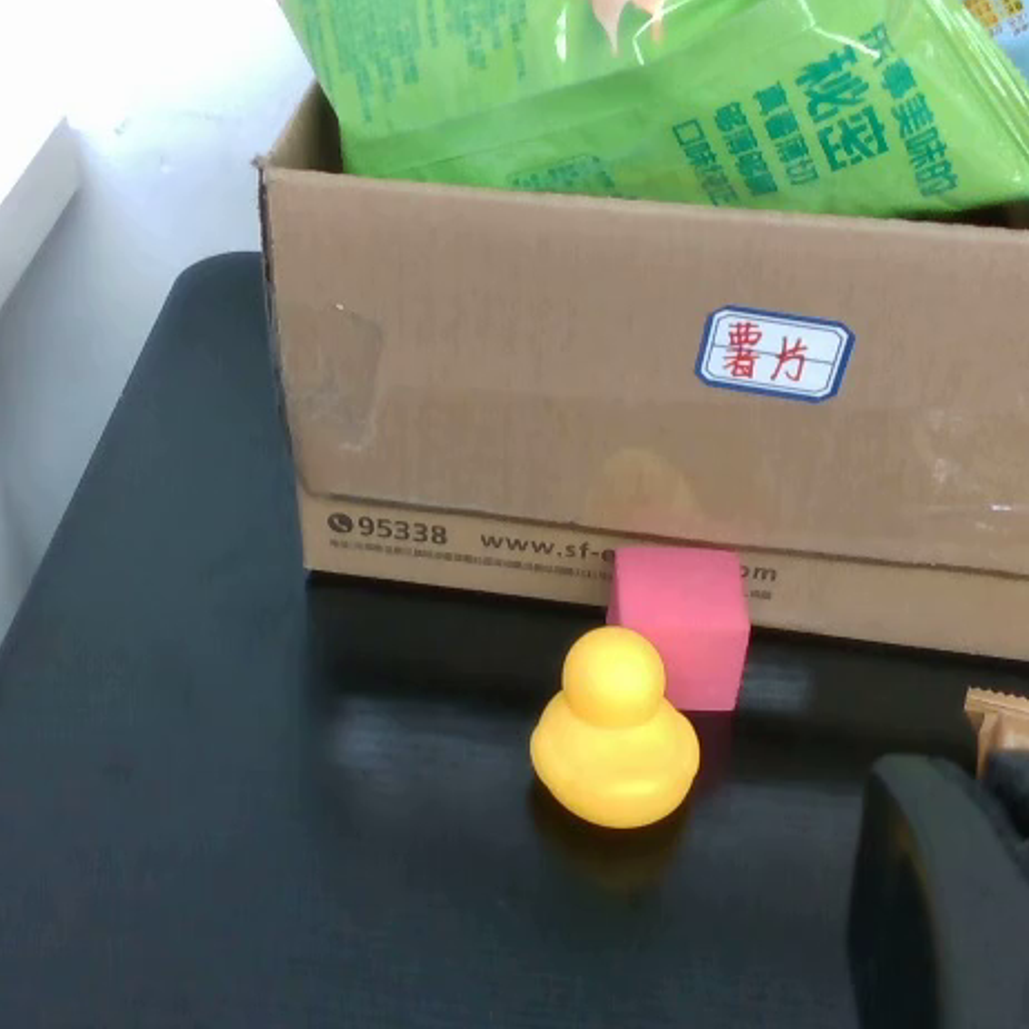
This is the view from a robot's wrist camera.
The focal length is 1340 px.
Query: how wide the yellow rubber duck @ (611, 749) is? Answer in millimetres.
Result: Roughly 43 millimetres
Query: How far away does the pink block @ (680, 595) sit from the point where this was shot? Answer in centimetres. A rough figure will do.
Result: Roughly 40 centimetres
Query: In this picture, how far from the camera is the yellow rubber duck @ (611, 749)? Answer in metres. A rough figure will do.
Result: Roughly 0.37 metres
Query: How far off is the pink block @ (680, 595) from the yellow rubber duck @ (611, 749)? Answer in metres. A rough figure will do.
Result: Roughly 0.06 metres
